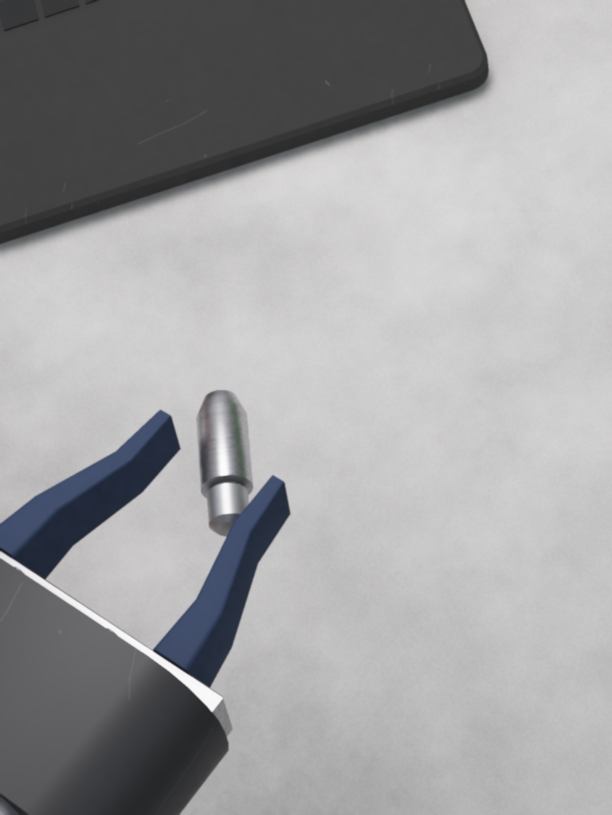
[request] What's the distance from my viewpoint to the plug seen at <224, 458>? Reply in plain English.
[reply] 47.2 cm.
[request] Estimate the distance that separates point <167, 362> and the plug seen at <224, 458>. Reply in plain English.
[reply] Straight line: 17.2 cm.
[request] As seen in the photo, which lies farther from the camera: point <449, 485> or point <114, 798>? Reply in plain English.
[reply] Point <449, 485> is more distant.
